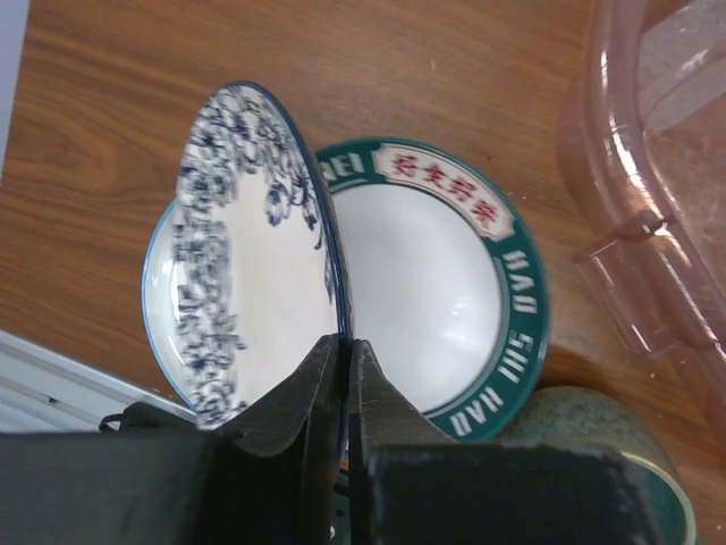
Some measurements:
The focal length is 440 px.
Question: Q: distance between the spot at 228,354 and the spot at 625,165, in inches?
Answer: Approx. 6.7 inches

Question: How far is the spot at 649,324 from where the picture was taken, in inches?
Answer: Approx. 6.0 inches

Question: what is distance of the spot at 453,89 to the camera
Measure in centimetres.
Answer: Approx. 28.6 centimetres

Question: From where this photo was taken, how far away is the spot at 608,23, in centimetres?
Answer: Approx. 13.4 centimetres

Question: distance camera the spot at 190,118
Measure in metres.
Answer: Approx. 0.316 metres

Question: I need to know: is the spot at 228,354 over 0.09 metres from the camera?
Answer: Yep

